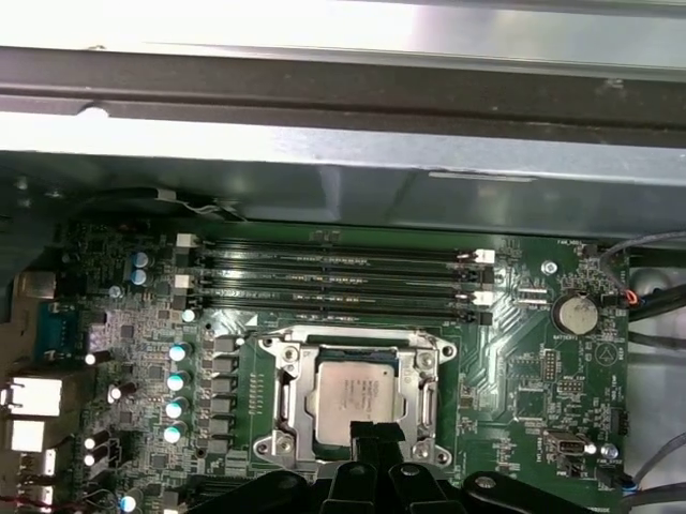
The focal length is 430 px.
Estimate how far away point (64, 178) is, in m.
0.155
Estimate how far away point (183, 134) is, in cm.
7.7
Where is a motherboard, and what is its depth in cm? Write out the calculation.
Pixel: (222, 350)
Edges: (38, 366), (626, 366)
Size in the image = 626 − 38 = 588 px
Actual size ≈ 30.3 cm
Depth = focal length × actual size ÷ size in the image = 430 × 30.3 ÷ 588 = 22.2 cm
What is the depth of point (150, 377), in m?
0.221
